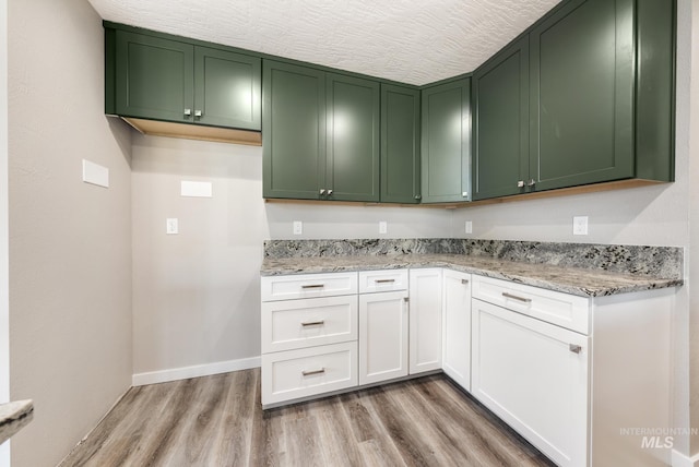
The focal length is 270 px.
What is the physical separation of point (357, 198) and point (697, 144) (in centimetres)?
181

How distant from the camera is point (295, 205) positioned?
2.29m

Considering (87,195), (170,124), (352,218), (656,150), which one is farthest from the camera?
(352,218)

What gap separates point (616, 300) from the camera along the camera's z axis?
114 centimetres

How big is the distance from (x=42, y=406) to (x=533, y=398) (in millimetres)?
2307

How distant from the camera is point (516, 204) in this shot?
2.12 m

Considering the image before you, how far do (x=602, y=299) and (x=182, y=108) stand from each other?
2486 millimetres

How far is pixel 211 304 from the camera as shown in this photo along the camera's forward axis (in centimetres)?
213

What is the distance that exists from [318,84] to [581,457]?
8.45ft

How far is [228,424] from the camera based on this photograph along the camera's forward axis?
5.19 feet

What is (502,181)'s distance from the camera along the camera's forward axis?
6.22ft

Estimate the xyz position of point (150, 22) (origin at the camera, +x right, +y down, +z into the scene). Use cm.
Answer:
(-121, -129, 164)

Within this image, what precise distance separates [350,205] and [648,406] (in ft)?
6.85

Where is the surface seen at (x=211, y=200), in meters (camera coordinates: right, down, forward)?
(-1.09, -0.26, 2.12)

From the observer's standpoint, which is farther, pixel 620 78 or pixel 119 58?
pixel 119 58

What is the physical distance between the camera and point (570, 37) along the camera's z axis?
1449 millimetres

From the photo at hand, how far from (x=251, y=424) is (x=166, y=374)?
3.03 feet

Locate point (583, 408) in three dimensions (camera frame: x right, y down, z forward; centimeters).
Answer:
(98, 73, 112)

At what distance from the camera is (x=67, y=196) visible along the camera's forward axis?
1.35 m

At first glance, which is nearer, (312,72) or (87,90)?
(87,90)

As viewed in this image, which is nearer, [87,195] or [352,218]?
[87,195]

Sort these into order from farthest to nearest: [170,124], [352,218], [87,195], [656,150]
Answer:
[352,218], [170,124], [87,195], [656,150]

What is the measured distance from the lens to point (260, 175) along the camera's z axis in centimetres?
223
